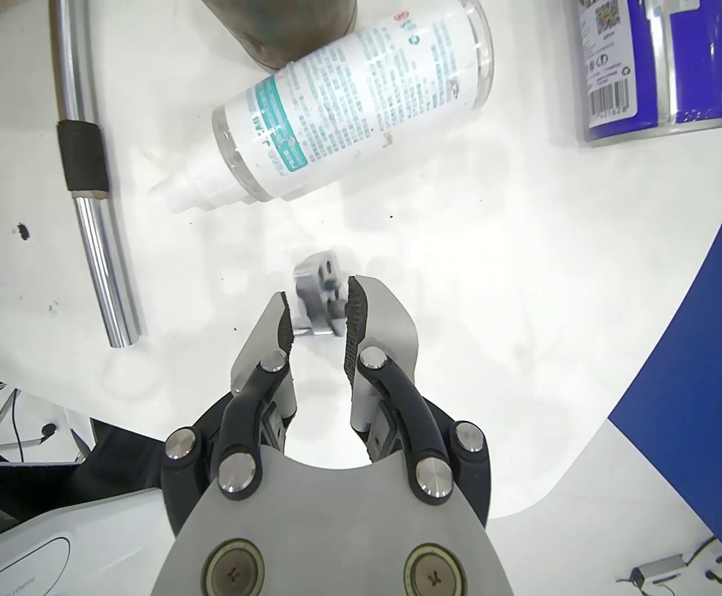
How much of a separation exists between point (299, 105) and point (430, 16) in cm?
4.8

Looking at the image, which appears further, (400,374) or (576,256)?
(576,256)

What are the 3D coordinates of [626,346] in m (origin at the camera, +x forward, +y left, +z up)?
(0.138, -0.155, -0.033)

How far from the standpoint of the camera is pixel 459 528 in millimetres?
50

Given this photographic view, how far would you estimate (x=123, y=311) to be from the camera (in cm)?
15.9

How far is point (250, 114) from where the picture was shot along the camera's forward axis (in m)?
0.091

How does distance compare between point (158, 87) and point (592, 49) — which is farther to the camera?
point (158, 87)

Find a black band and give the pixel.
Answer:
(84,154)

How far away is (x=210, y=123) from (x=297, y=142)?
6.7 centimetres

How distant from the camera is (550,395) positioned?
0.500ft

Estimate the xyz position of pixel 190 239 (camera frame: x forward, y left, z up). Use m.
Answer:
(0.148, 0.086, 0.027)

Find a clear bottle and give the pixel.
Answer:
(350, 107)

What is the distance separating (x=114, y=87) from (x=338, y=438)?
237 millimetres

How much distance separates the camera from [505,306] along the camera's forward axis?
140 millimetres

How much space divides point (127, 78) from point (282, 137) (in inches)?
4.14

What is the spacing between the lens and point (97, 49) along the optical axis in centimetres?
12.1

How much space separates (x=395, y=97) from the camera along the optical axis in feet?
0.279

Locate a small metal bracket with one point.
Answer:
(317, 293)

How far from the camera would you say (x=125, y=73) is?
0.123 m

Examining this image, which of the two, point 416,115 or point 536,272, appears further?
point 536,272
